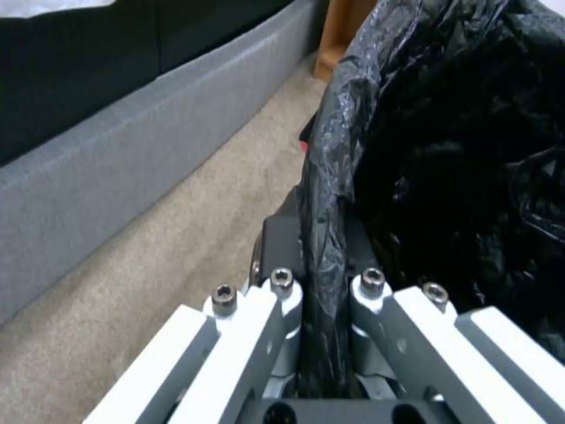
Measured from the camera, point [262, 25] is 76 centimeters away.
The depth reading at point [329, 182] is 10 centimeters.
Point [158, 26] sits 46 centimeters from the camera.
